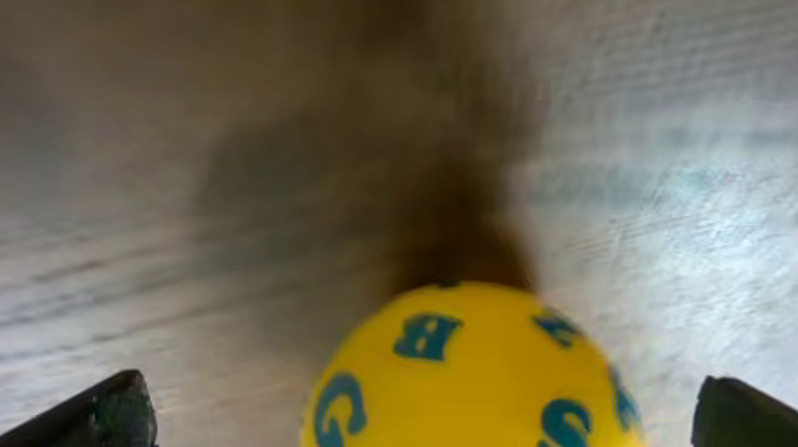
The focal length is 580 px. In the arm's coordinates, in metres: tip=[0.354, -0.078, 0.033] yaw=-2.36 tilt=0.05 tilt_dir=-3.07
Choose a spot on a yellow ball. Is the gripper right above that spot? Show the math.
Yellow ball: at (475, 419)
Going straight down, the gripper lands at: (430, 403)
Gap right in the image ~ 0.007 m
Gap up in the image ~ 0.003 m
Image right, in the arm's axes = (cos(yaw), sin(yaw)) = (cos(-2.36), sin(-2.36)) = (-0.710, -0.704)
Image up, in the arm's axes = (-sin(yaw), cos(yaw)) = (0.704, -0.710)
Move = gap right * image right + gap up * image up = 0.007 * (-0.710, -0.704) + 0.003 * (0.704, -0.710) = (-0.003, -0.007) m
Target = tip + move = (0.354, -0.078) + (-0.003, -0.007) = (0.351, -0.085) m
Length of the move = sqrt((-0.003)**2 + (-0.007)**2) = 0.008 m
Lined up (within 0.02 m)? 0.008 < 0.02, so yes
